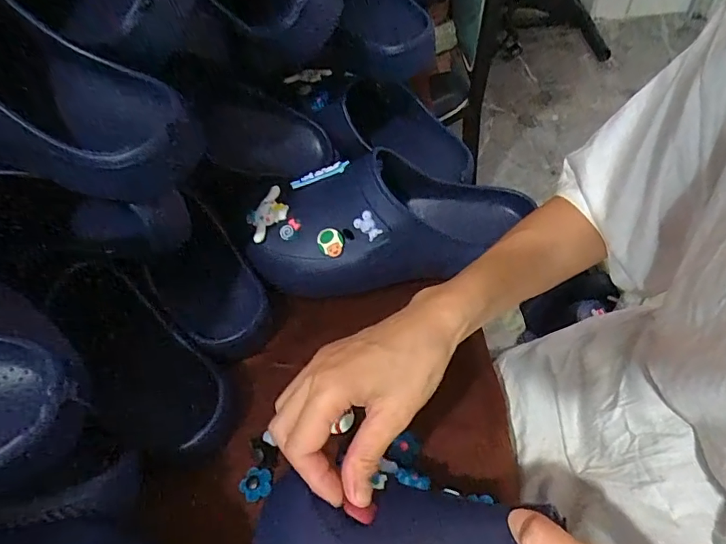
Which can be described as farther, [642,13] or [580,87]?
[642,13]

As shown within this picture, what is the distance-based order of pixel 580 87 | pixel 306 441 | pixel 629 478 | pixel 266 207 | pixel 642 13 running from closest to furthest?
pixel 306 441 < pixel 629 478 < pixel 266 207 < pixel 580 87 < pixel 642 13

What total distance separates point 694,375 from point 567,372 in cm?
18.8

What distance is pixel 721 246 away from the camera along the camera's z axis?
0.842 feet

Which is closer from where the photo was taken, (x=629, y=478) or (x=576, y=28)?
(x=629, y=478)

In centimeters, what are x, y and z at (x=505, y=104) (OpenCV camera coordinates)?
(48.5, -56.9, 158.7)

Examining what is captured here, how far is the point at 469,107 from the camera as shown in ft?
3.275

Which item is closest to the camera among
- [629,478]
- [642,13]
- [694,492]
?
[694,492]

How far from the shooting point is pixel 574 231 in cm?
36.8

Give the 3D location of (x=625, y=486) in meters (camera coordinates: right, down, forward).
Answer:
(0.207, 0.169, 0.360)

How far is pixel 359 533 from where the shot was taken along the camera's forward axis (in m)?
0.270

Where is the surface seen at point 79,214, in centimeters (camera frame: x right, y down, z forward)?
(-22.6, -4.6, 40.7)

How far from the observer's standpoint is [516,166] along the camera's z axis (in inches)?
58.72

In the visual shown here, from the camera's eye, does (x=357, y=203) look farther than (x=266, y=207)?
No

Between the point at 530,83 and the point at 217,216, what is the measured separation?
1514mm

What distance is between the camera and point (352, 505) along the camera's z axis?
0.275 m

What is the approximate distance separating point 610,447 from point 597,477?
0.090ft

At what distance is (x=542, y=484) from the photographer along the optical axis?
1.405 ft

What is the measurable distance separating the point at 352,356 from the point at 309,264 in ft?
0.666

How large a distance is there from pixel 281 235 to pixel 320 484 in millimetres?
263

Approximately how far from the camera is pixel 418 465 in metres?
0.384

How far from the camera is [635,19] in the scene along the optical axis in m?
1.780

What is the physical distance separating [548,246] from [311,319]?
0.243 meters
